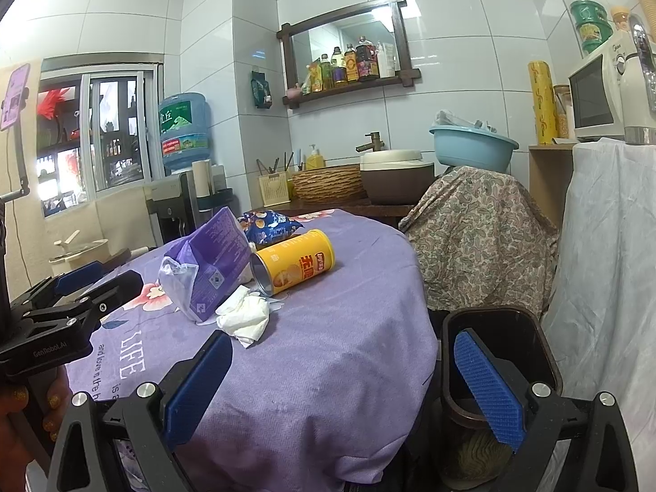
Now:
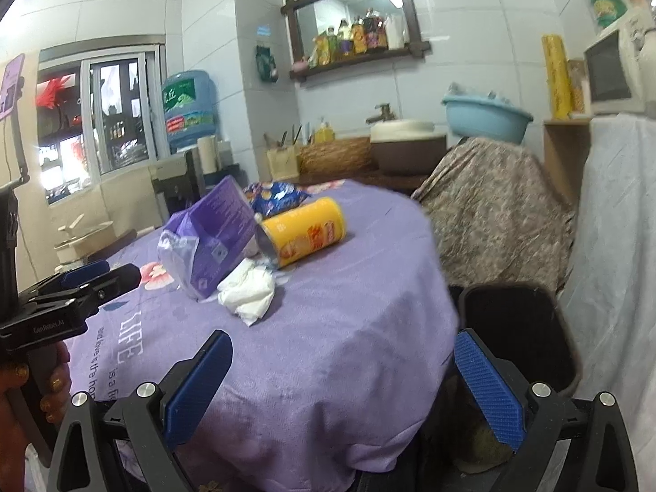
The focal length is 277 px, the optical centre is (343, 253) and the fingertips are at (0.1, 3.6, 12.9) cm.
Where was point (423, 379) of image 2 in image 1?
[405, 398]
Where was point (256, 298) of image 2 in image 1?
[252, 323]
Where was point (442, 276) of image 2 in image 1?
[424, 304]
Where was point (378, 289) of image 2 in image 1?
[364, 316]
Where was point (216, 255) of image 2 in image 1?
[214, 281]
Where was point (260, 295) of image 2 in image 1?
[255, 320]
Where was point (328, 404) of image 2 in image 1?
[319, 418]
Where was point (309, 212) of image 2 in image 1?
[301, 242]
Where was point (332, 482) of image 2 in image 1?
out of view
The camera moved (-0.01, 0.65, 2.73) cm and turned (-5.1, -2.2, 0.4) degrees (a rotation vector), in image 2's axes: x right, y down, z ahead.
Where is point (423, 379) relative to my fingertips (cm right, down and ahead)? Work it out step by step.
Match in image 1: (405, 398)
Lens distortion: too large to triangulate
Depth by eye ≈ 23.8 cm
Right of the camera ≈ 7.7 cm
Down from the camera ≈ 12.1 cm
From the fingertips = (right, down, depth) - fingertips = (7.7, 12.1, 23.8) - (0.1, 3.6, 12.9) = (7.6, 8.5, 10.9) cm
Between the fingers? no
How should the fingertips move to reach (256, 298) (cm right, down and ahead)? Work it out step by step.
Match in image 1: (252, 323)
Lens distortion: too large to triangulate
Depth by eye ≈ 26.6 cm
Right of the camera ≈ -8.7 cm
Down from the camera ≈ 4.6 cm
From the fingertips = (right, down, depth) - fingertips = (-8.7, 4.6, 26.6) - (0.1, 3.6, 12.9) = (-8.8, 1.0, 13.7) cm
Between the fingers? no
